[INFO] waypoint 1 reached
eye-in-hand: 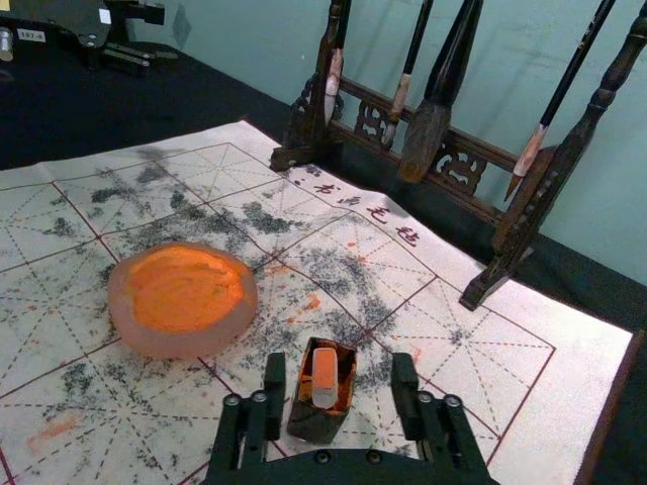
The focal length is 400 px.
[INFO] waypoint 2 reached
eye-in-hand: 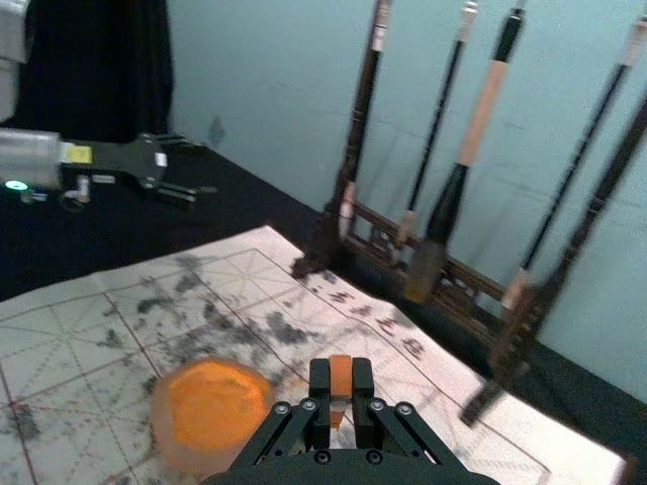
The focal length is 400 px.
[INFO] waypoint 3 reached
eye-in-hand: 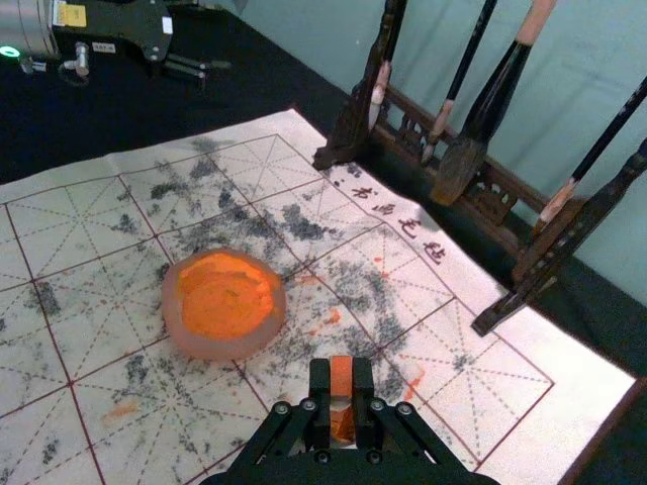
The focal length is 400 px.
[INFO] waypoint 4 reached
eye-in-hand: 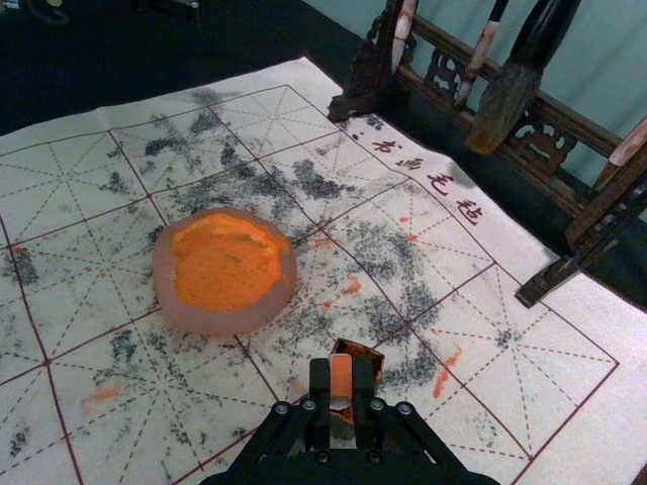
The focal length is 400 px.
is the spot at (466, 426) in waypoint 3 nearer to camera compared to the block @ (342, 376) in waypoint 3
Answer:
no
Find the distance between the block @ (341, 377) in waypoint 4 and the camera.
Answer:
It's about 151 mm away.
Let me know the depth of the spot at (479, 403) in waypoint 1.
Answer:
Maybe 246 mm.
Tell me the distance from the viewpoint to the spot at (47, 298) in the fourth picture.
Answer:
About 252 mm from the camera.
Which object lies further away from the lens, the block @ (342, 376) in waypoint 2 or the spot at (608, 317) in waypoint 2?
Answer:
The spot at (608, 317) in waypoint 2, by depth.
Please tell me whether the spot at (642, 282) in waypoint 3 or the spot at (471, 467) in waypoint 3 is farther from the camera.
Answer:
The spot at (642, 282) in waypoint 3, I'd say.
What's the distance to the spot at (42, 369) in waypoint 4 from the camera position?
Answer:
Roughly 226 mm.
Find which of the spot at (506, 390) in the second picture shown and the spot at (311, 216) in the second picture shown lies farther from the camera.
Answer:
Looks like the spot at (311, 216) in the second picture shown.
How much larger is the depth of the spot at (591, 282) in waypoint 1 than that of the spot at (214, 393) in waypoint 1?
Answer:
The spot at (591, 282) in waypoint 1 sits 137 mm further back.
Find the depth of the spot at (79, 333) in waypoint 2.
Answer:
Looks like 367 mm.
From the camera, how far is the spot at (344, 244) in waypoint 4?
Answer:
Somewhere near 301 mm.
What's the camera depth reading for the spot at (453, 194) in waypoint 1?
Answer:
Close to 346 mm.
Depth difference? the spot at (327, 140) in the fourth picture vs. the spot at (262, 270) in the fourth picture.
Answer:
Something like 123 mm.
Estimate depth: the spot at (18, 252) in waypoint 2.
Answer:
I'd estimate 459 mm.
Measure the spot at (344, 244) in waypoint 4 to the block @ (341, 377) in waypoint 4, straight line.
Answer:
Straight line: 158 mm.
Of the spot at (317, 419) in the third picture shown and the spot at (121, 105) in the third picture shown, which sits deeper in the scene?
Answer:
The spot at (121, 105) in the third picture shown is further away.
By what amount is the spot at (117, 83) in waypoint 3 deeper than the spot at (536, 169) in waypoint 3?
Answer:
It's 109 mm deeper.
